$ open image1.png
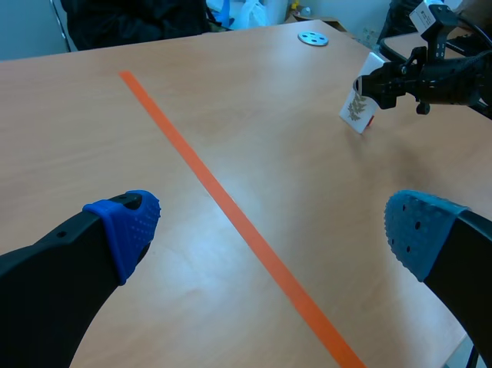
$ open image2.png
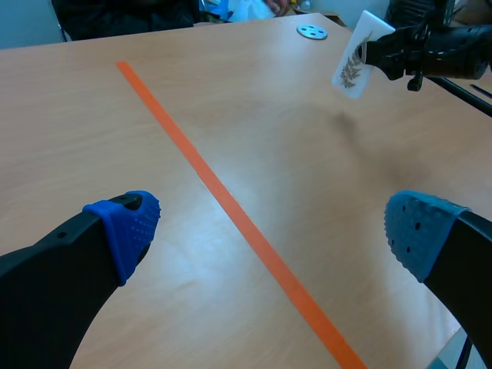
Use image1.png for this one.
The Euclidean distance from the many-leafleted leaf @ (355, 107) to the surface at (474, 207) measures 22.0 cm.
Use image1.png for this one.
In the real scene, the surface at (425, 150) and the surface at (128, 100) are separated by 46.8 cm, point to point.
